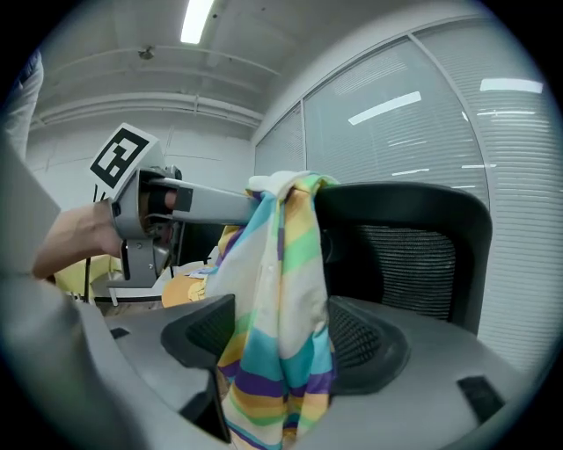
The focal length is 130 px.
Input: From the camera's point of view, which is nearer: the point at (186, 179) or the point at (242, 158)?
Output: point at (186, 179)
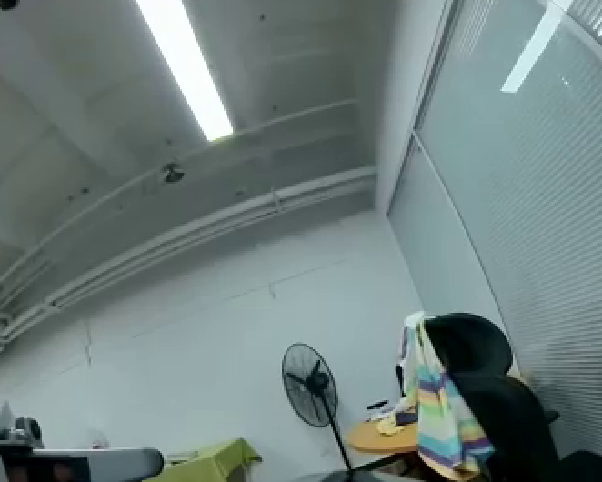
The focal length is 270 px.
Input: From the camera's point of view, which is nearer: the striped garment seen at (444, 402) or the office chair seen at (550, 459)?
Output: office chair
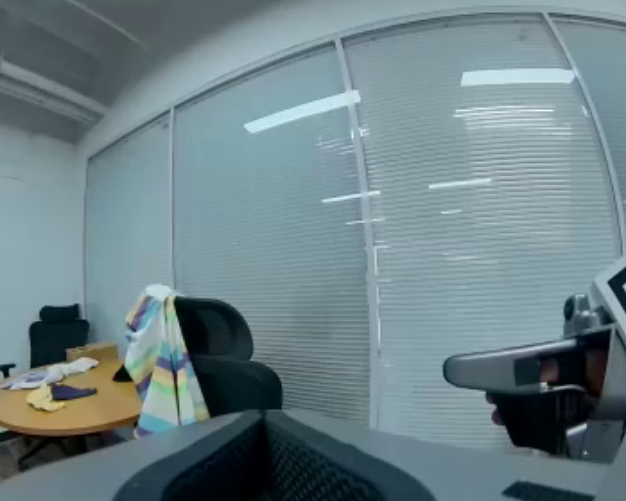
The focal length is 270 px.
Input: From the camera's point of view, which is nearer: the garment seen at (158, 365) or the point at (463, 131)?
Output: garment seen at (158, 365)
